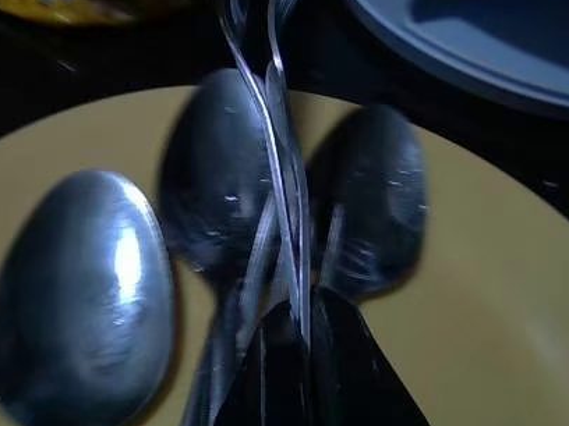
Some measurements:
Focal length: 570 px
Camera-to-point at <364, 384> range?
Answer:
Roughly 7.6 cm.
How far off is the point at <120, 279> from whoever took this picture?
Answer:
Somewhere near 11.8 cm.
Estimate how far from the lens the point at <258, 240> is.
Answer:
Roughly 12.4 cm from the viewpoint.
